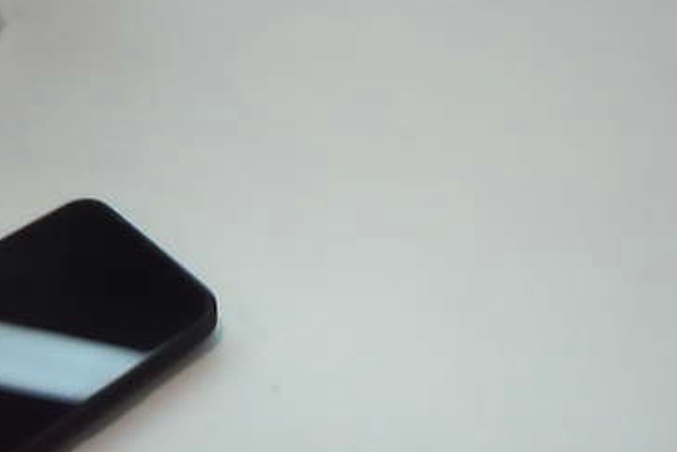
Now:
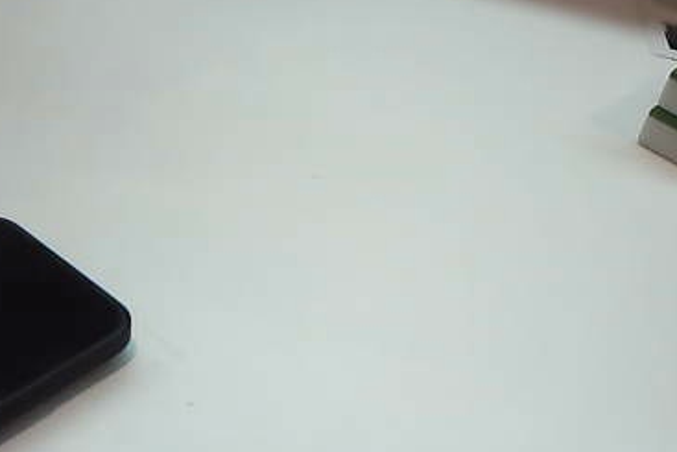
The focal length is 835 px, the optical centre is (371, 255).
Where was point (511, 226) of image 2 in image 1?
[608, 180]
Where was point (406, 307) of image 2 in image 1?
[492, 278]
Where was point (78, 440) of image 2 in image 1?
[169, 427]
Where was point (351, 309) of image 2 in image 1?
[435, 282]
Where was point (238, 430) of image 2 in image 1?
[321, 416]
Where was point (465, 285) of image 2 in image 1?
[556, 251]
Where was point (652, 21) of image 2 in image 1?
out of view
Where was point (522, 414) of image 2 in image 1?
[611, 395]
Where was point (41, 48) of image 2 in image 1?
[127, 4]
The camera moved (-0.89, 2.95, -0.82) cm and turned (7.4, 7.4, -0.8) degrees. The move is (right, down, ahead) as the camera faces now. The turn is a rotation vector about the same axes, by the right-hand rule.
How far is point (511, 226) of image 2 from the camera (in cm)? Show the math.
Same point in image 1: (608, 180)
Lens distortion: small
With the camera's turn undone = (608, 180) rotated by (-7.4, -7.4, 0.8) degrees = (495, 291)
Disparity in y = 291 - 226 = 65 px
Pixels from centre = 291 - 255 = 36 px
Depth = (focal length * move down - pixels from centre * move ahead) / disparity = (835 * 2.95 - 36 * (-0.82)) / 65 = (2463.25 - (-29.52)) / 65 = 2492.77 / 65 = 38.4 cm
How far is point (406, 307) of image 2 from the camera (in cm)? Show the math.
Same point in image 1: (492, 278)
Lens distortion: small
With the camera's turn undone = (492, 278) rotated by (-7.4, -7.4, 0.8) degrees = (383, 387)
Disparity in y = 387 - 307 = 80 px
Pixels from centre = 387 - 255 = 132 px
Depth = (focal length * move down - pixels from centre * move ahead) / disparity = (835 * 2.95 - 132 * (-0.82)) / 80 = (2463.25 - (-108.24)) / 80 = 2571.49 / 80 = 32.1 cm
